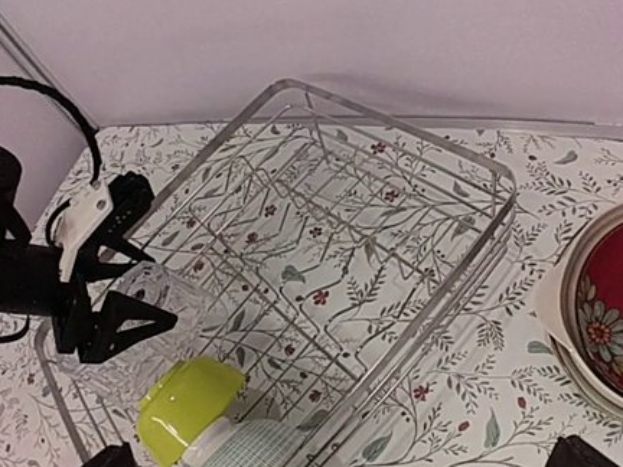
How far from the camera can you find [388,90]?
56.7cm

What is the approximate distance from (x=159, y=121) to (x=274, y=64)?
32.0 cm

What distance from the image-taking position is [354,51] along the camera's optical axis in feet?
1.756

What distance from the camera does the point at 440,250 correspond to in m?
0.461

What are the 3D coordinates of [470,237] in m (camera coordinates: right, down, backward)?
(0.152, 0.004, -0.454)

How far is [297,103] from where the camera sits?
2.131ft

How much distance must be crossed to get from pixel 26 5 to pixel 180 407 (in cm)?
69.5

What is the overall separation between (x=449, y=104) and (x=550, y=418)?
0.366 meters

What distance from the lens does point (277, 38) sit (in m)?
0.560

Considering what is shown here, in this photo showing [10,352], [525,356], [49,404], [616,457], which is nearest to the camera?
[616,457]

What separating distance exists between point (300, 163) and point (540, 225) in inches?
11.71

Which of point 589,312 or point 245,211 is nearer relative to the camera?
point 589,312

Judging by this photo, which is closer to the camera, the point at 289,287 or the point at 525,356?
the point at 525,356

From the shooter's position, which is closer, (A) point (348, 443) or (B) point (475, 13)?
(A) point (348, 443)

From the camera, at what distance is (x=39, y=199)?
0.858m

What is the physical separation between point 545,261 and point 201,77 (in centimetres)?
52.4

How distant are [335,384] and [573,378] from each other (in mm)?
206

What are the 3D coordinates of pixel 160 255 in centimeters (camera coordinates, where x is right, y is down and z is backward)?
(-19.4, 2.9, -61.5)

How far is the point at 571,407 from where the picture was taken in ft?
1.089

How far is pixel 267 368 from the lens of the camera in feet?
1.524

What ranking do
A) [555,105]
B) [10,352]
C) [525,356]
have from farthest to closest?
[10,352], [555,105], [525,356]

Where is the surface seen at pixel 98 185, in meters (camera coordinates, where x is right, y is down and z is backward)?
(-0.159, -0.035, -0.343)

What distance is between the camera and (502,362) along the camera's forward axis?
377mm
